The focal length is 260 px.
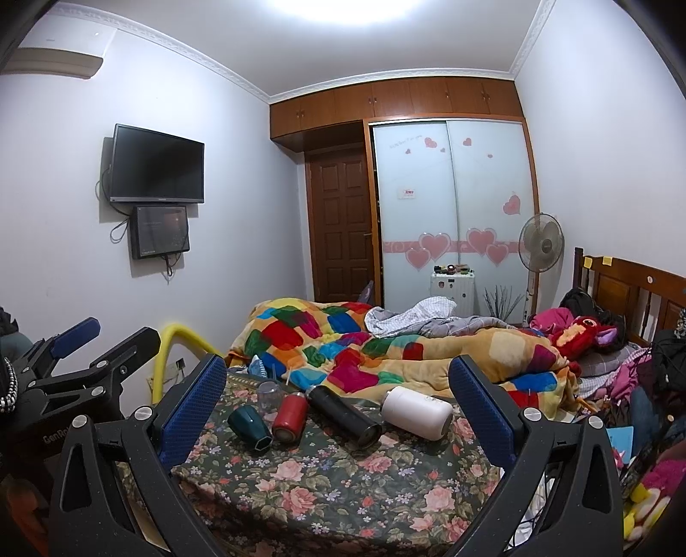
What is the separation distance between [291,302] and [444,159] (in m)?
1.832

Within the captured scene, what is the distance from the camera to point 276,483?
37.4 centimetres

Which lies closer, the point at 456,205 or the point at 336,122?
the point at 456,205

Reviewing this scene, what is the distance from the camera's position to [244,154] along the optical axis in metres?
2.110

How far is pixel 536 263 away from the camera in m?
1.499

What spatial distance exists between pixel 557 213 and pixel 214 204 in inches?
105.06

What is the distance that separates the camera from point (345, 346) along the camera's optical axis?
1.097m

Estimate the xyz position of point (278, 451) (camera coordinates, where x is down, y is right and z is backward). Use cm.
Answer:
(34.6, -11.4, -45.9)

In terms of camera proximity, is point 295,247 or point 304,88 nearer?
point 304,88

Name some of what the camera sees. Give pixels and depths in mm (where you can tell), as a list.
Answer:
- red cup [290,417]: 499 mm
- small clear glass [268,393]
- white bottle [417,412]: 449 mm
- dark green cup [250,428]: 464 mm
- black flask [344,412]: 494 mm

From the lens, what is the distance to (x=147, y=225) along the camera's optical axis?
3.854ft

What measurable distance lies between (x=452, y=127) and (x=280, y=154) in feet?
6.103

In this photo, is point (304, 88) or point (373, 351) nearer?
point (373, 351)

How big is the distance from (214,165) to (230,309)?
1153 mm

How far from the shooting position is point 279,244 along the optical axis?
277.3 centimetres

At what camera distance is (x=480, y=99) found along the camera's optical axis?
1748mm

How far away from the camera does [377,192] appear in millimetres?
2313

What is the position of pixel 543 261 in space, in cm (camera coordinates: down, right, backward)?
(-16.0, 150.6, -146.4)
